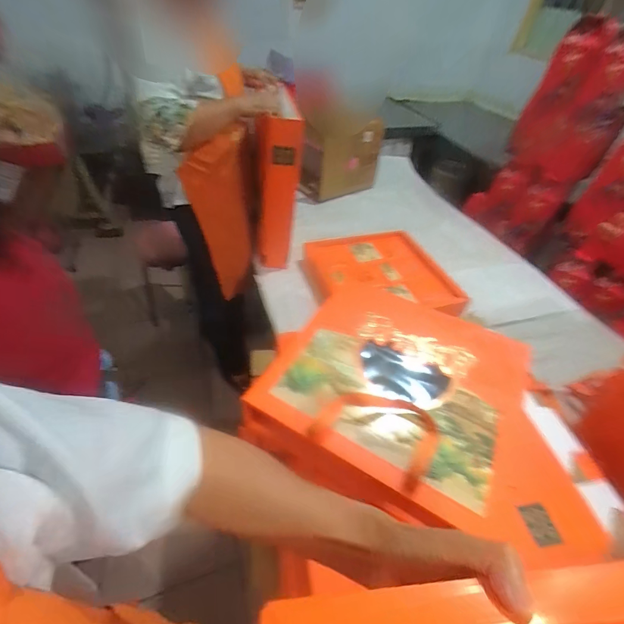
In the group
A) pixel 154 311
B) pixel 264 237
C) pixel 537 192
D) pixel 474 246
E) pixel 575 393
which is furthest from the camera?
pixel 154 311

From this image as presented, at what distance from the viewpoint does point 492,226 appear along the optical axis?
1.800 meters

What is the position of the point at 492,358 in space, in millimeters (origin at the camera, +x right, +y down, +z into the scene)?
(347, 89, 657)

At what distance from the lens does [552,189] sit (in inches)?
62.17

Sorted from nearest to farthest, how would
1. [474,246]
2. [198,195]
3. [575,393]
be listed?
1. [575,393]
2. [198,195]
3. [474,246]

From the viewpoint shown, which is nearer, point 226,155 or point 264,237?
point 226,155

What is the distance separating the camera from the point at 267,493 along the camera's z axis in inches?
10.61

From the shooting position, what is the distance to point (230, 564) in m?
1.071

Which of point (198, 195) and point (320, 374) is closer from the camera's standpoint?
point (320, 374)

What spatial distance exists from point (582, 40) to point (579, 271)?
2.993 feet

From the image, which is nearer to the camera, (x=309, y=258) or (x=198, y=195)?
(x=198, y=195)

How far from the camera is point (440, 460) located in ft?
1.699

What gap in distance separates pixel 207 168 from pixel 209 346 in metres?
0.934

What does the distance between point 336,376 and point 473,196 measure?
170.3 cm

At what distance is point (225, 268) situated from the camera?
120.7 cm

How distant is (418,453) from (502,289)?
0.881 m

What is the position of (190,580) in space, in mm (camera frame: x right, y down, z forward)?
(-371, 819, 1042)

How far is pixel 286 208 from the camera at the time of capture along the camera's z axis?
42.79 inches

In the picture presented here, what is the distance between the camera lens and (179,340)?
1.768 meters

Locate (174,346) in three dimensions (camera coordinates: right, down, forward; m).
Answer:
(-0.716, 0.178, 1.776)

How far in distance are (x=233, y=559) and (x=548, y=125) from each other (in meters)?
2.116

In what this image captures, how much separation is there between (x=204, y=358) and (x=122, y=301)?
612mm

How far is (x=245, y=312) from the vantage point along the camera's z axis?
1623 mm
